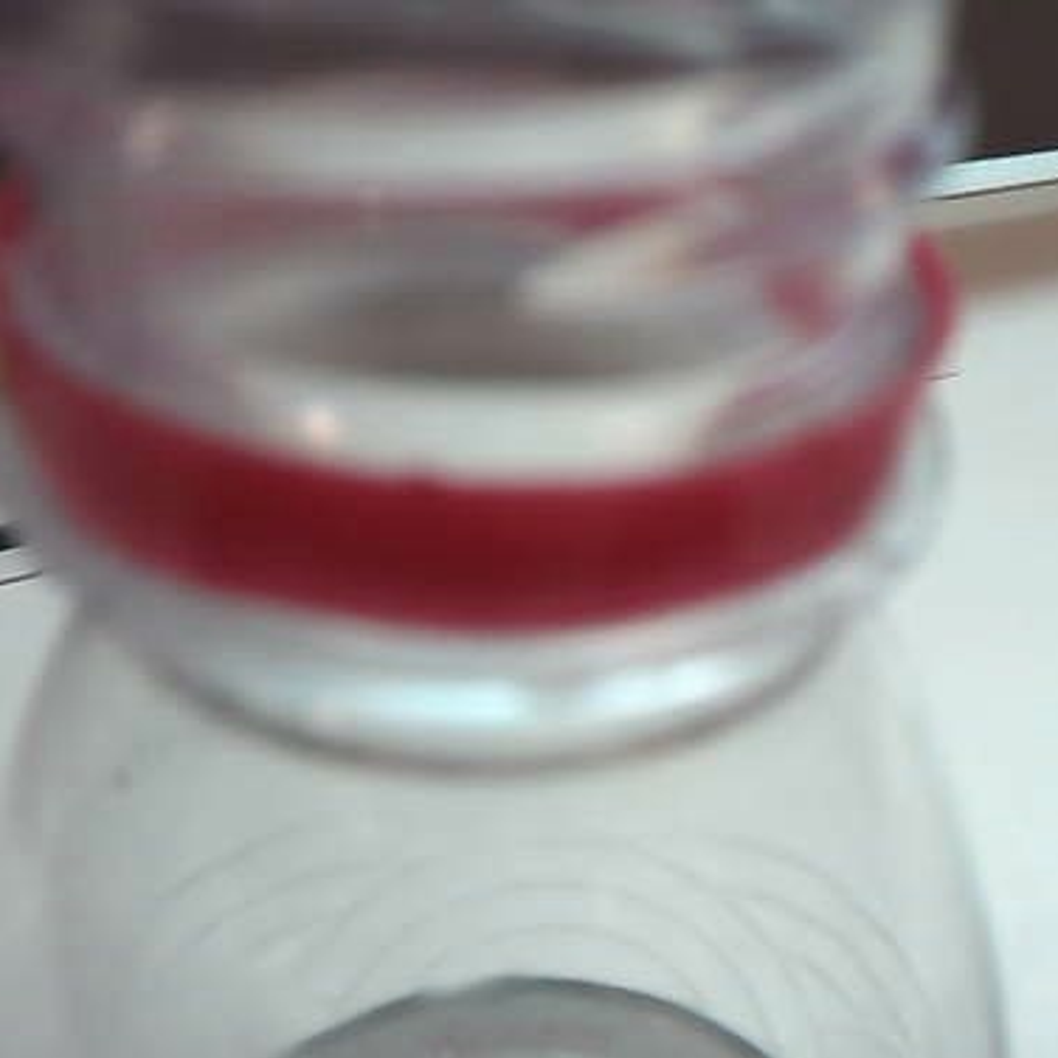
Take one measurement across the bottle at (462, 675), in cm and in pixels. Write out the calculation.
True span ≈ 23.3 cm
Opposite edges: (43, 675), (899, 675)
Span in the image = 899 − 43 = 856 px
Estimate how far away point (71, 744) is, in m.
0.321
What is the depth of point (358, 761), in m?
0.322
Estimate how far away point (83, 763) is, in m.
0.315
